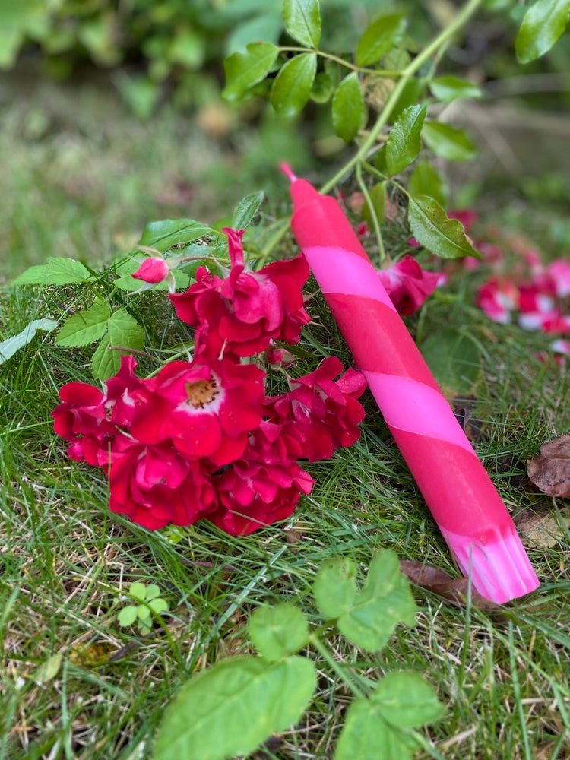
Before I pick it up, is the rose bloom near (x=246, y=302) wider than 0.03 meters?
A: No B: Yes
B

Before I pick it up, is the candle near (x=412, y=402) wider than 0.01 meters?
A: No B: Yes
B

